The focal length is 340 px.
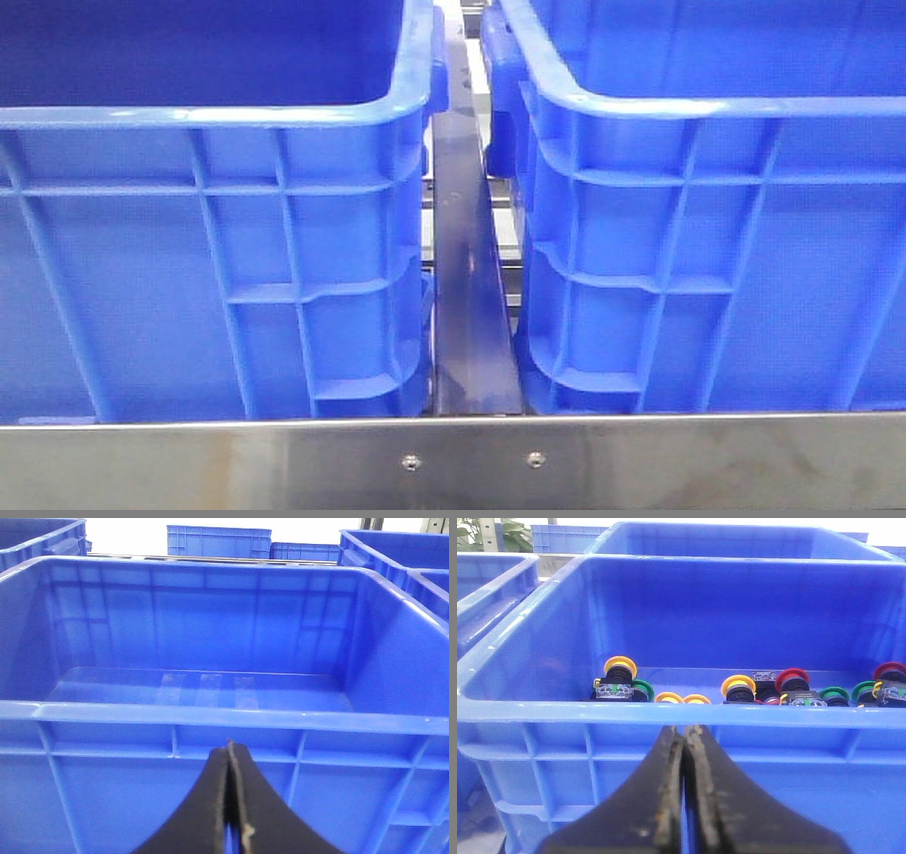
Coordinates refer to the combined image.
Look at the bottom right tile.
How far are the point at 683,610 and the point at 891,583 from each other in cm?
27.1

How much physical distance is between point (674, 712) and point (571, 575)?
0.895ft

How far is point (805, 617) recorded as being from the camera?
0.47m

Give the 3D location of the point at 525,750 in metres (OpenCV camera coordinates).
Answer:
(-0.081, 0.041, 0.180)

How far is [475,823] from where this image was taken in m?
0.28

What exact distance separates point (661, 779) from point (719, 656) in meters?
0.43

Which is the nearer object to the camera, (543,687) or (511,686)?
(511,686)

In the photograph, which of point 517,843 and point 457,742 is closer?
point 457,742

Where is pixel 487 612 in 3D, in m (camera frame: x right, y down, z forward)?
(-0.173, -0.053, 0.311)

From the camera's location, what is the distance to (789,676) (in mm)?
410

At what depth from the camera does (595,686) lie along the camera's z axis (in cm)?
37.9

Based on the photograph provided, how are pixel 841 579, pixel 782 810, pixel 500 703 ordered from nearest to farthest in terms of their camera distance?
pixel 782 810
pixel 500 703
pixel 841 579

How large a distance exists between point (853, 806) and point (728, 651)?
307 millimetres

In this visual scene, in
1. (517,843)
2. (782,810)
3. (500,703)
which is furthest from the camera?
(517,843)

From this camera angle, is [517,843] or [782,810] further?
[517,843]

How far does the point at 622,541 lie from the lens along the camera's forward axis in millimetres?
691

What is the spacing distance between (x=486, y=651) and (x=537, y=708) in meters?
0.08

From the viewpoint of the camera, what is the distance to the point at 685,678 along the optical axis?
487 millimetres

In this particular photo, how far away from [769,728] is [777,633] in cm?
33.0

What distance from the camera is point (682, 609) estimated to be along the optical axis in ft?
1.53

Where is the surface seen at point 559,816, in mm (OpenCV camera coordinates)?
(-73, 87, 209)

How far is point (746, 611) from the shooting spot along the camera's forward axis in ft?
1.54

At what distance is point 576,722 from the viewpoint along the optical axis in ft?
0.54
